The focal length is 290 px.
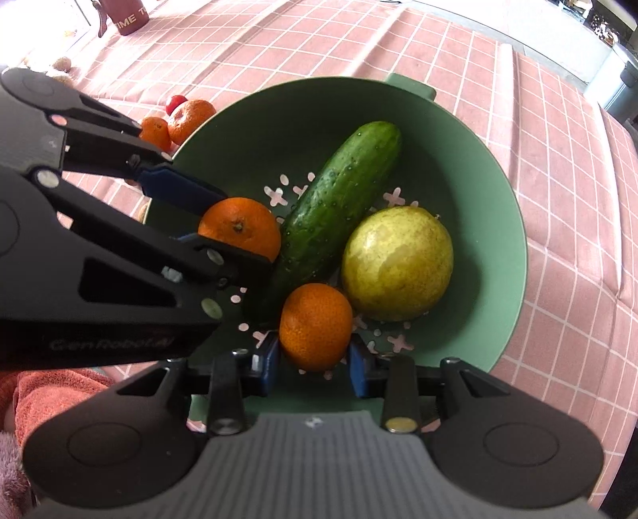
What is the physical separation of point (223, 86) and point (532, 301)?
35.4 cm

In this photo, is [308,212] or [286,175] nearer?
[308,212]

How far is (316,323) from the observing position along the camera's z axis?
12.2 cm

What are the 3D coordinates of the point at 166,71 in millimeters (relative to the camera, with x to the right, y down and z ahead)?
(-193, -257, 291)

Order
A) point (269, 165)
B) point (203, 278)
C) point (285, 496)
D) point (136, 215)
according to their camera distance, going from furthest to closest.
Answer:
1. point (136, 215)
2. point (269, 165)
3. point (203, 278)
4. point (285, 496)

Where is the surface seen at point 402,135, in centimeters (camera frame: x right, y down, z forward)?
(5.5, -8.3, 16.9)

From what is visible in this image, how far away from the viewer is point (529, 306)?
0.607 ft

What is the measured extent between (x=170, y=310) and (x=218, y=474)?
0.130 ft

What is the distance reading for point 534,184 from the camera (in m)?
0.214

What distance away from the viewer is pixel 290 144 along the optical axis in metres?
0.191

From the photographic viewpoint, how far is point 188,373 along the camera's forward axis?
8.3 cm

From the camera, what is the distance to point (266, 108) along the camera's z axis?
163 millimetres

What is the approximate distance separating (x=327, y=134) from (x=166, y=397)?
0.590ft

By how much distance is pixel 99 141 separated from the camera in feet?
0.276

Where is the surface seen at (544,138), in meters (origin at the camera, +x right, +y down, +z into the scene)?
(0.250, -0.141, 0.229)

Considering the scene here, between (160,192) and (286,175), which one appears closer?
(160,192)

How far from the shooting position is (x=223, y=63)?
0.282 metres

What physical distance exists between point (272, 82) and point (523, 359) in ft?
1.108

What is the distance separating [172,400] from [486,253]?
0.161 m

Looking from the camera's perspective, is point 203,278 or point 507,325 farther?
point 507,325

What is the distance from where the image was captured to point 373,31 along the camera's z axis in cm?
28.6

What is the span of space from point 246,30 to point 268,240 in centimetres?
34.4

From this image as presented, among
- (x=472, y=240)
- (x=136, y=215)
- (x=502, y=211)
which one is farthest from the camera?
(x=136, y=215)
